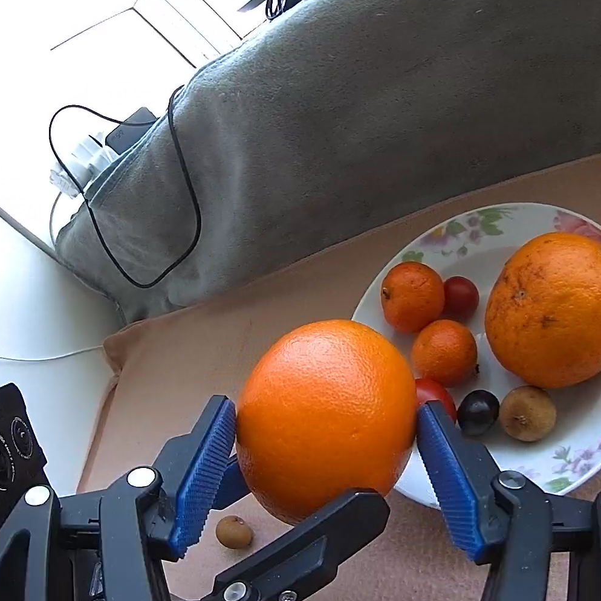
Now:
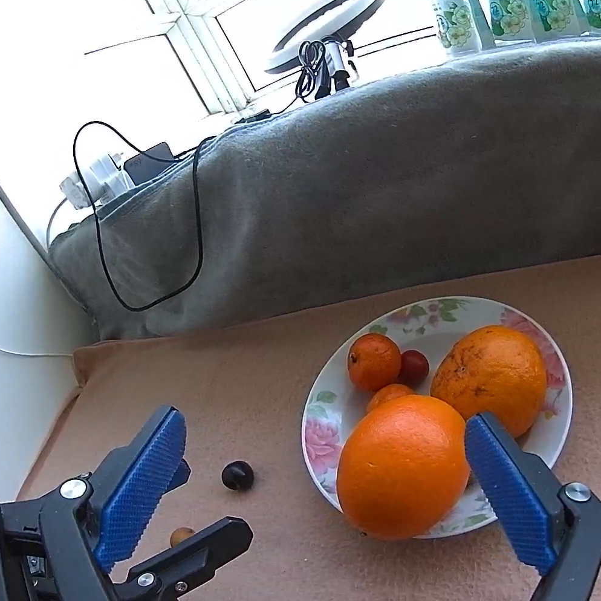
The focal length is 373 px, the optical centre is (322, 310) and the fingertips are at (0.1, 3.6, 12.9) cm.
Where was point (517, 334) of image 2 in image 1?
[583, 240]
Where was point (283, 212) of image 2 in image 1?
[276, 142]
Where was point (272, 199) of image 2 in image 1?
[260, 130]
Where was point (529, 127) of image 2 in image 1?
out of view
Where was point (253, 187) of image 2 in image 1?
[235, 123]
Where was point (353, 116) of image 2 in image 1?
[329, 16]
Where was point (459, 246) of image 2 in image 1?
[490, 145]
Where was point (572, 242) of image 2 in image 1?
out of view
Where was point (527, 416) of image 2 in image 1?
out of view
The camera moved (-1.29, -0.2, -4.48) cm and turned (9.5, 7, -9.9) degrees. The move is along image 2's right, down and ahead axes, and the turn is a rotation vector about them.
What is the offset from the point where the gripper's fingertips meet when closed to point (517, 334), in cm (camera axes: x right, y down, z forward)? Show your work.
Match in image 1: (583, 240)
Lens distortion: too large to triangulate
Depth ~ 18.8 cm
Right of the camera ~ 10.9 cm
Down from the camera ~ 1.3 cm
From the fingertips = (right, down, depth) - fingertips = (10.9, 1.3, 18.8) - (0.1, 3.6, 12.9) = (10.8, -2.3, 5.9) cm
If I closed now, would that point be between the fingertips? no
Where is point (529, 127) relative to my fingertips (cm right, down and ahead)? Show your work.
Match in image 1: out of view, so can't triangulate
Depth ~ 20.3 cm
Right of the camera ~ 14.1 cm
Down from the camera ~ -12.5 cm
From the fingertips = (right, down, depth) - fingertips = (14.1, -12.5, 20.3) - (0.1, 3.6, 12.9) = (14.0, -16.1, 7.4) cm
If I closed now, would that point be between the fingertips? no
